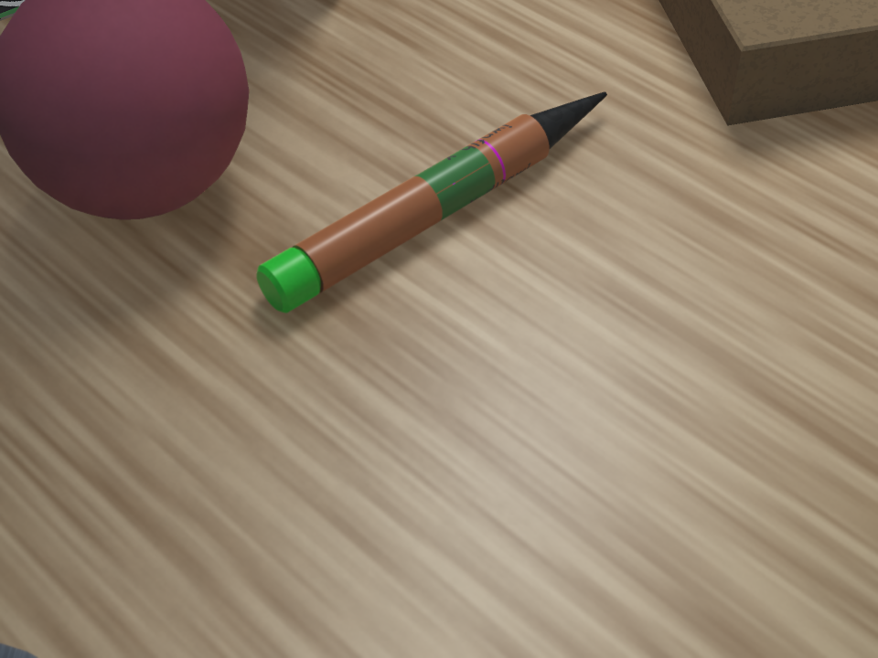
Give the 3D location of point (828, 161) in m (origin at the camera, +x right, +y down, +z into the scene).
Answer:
(0.095, -0.041, 0.309)

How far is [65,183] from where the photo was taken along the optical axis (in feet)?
0.893

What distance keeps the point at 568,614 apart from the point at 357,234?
9.8 cm

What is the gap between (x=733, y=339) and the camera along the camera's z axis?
27.3cm

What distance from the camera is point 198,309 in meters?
0.283

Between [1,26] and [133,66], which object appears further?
[1,26]

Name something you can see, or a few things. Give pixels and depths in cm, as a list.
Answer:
- ball (122, 101): 26.1 cm

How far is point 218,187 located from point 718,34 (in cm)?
12.8

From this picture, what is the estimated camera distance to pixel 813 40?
0.989 ft

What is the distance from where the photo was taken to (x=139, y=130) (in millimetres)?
264

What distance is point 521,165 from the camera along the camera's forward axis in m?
0.302

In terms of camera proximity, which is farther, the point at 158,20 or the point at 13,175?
the point at 13,175

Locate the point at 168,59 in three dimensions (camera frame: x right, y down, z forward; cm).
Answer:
(-5.6, -5.6, 26.4)

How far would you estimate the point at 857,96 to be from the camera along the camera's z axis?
319 mm

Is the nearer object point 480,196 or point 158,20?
point 158,20

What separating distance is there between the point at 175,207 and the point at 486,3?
0.116 metres

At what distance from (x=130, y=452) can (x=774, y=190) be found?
161 millimetres

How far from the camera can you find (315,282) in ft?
0.909
